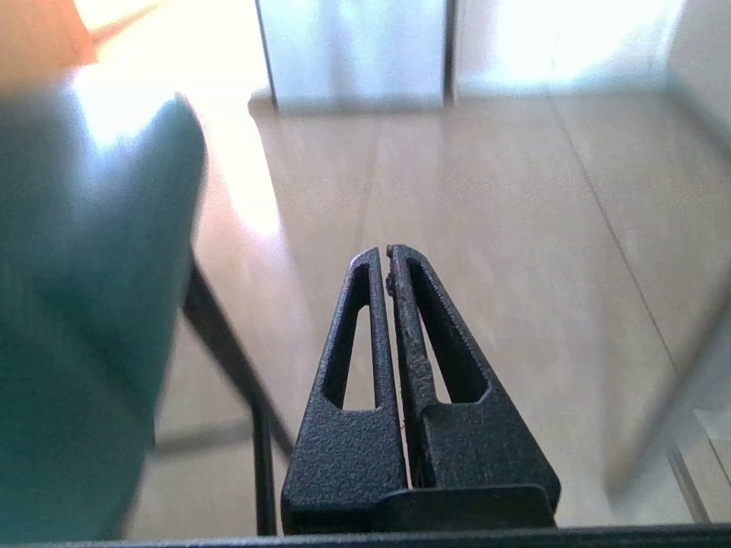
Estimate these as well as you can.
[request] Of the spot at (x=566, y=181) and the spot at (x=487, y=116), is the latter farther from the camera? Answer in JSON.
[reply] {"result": true}
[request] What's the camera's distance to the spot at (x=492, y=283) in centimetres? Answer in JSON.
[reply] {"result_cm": 103}
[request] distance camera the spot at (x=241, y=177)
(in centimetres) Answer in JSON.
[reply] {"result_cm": 137}
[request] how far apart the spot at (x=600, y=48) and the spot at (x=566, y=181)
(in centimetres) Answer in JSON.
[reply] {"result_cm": 75}
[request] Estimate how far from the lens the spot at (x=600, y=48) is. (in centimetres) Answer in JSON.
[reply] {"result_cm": 172}
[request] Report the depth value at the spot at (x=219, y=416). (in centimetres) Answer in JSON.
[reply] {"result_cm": 81}
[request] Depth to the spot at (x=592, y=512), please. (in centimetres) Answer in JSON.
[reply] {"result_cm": 69}
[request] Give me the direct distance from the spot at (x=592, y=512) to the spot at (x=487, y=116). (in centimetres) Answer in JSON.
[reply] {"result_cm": 122}
